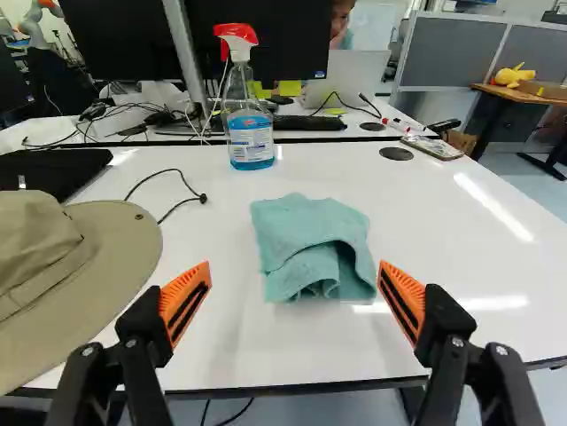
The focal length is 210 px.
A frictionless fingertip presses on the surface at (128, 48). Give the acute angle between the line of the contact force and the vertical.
87°
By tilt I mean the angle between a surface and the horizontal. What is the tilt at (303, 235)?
14°
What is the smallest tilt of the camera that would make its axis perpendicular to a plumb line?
38°
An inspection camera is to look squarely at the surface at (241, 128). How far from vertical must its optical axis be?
86°
